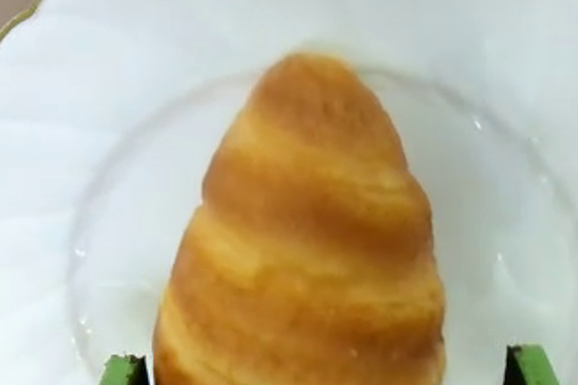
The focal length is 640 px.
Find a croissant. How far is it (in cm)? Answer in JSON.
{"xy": [302, 360], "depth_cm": 12.4}
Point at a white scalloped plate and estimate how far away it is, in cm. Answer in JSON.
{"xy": [559, 147], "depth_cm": 13.6}
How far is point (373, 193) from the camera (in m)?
0.123
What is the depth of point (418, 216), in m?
0.129
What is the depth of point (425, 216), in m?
0.131
